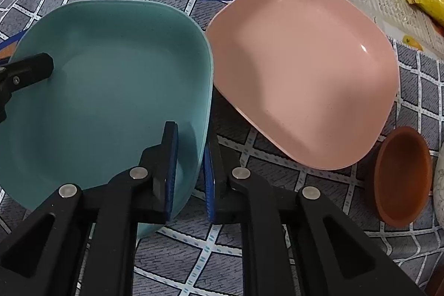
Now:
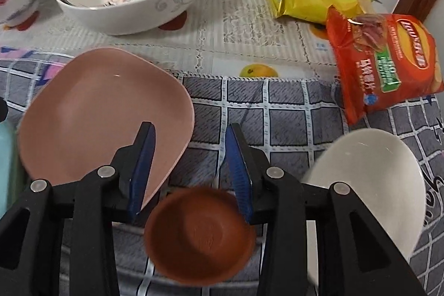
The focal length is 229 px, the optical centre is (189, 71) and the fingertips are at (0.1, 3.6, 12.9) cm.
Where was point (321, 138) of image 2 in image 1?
out of view
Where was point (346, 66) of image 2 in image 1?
out of view
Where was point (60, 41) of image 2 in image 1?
out of view
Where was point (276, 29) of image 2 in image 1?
[411, 13]
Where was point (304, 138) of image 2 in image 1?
[437, 108]
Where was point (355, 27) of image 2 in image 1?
out of view
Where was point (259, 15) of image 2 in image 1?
out of view
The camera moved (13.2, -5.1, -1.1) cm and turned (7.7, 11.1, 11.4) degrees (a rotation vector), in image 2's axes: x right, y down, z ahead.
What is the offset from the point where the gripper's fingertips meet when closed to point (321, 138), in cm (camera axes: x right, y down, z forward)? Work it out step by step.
Same point in image 1: out of view, so can't triangulate
Depth ≈ 17.6 cm
Right of the camera ≈ 11.9 cm
Down from the camera ≈ 6.1 cm
From the fingertips = (right, down, depth) − fingertips = (11.9, 6.1, 17.6) − (0.1, 3.6, 12.9) = (11.8, 2.5, 4.7) cm
Between the fingers? no
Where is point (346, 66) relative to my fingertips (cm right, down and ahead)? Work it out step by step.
Same point in image 1: out of view, so can't triangulate
Depth ≈ 18.3 cm
Right of the camera ≈ 15.0 cm
Down from the camera ≈ -0.5 cm
From the fingertips = (right, down, depth) − fingertips = (15.0, -0.5, 18.3) − (0.1, 3.6, 12.9) = (14.9, -4.1, 5.4) cm
Between the fingers? no
